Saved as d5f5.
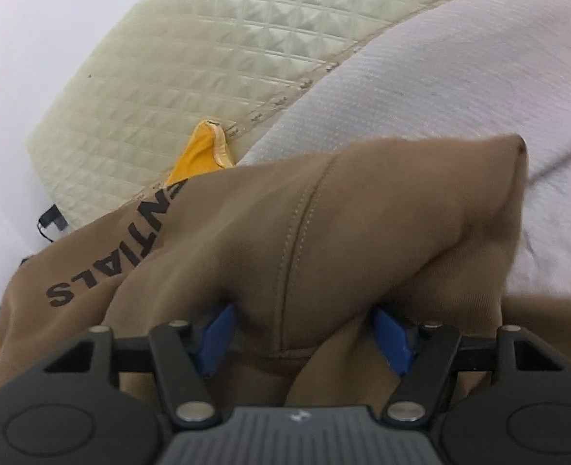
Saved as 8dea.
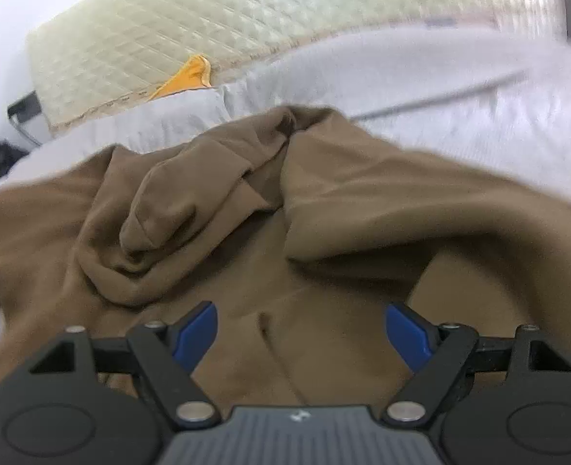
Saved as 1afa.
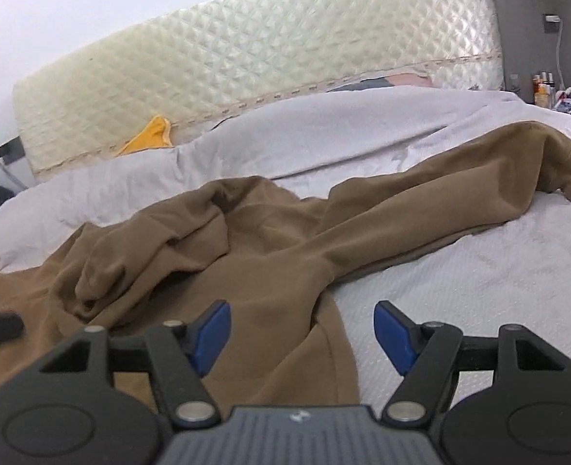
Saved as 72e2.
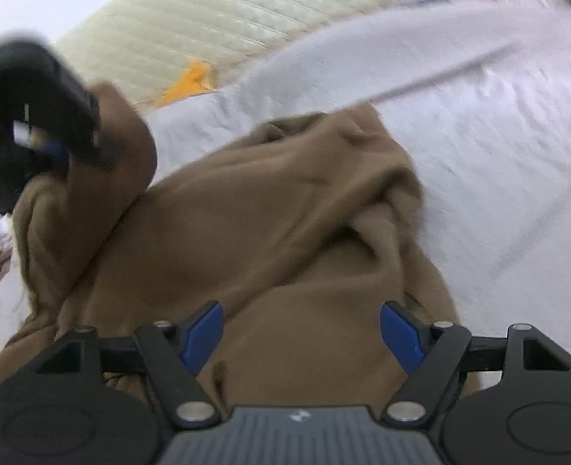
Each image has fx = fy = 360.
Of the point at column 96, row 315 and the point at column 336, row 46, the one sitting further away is the point at column 336, row 46.
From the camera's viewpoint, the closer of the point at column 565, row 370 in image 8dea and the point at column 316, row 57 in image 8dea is the point at column 565, row 370 in image 8dea.
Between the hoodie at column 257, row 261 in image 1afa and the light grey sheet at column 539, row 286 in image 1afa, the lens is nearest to the light grey sheet.
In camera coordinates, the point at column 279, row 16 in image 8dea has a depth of 84.1 centimeters.
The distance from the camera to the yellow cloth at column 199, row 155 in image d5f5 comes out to 64.6 centimeters.
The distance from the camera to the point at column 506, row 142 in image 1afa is 46.8 centimeters.
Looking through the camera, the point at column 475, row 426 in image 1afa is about 5.1 centimeters away.
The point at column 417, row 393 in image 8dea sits 6.4 centimeters from the camera.
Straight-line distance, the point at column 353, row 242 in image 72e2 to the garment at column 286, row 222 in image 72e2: 6.5 centimeters.
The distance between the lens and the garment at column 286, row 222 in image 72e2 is 34.3 centimeters.
